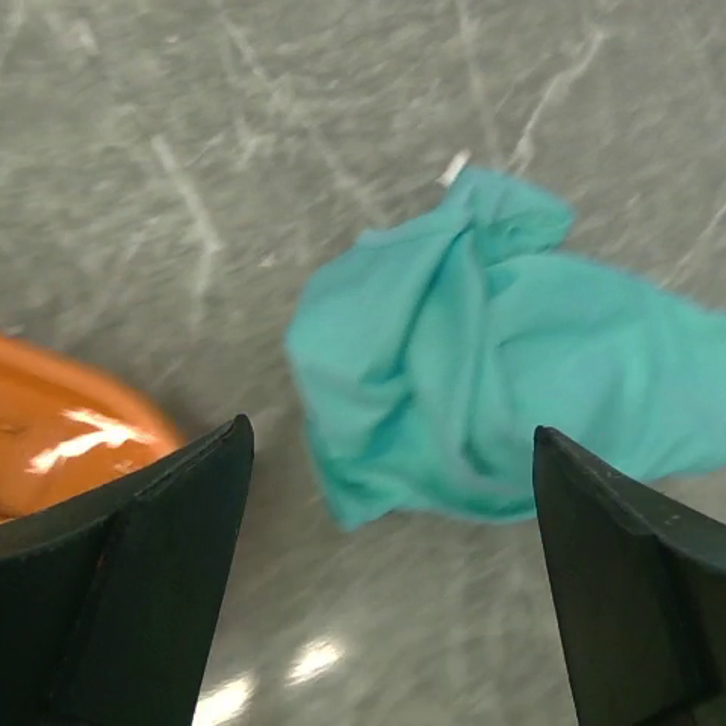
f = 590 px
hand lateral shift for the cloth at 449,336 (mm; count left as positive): -25
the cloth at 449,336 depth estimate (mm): 370
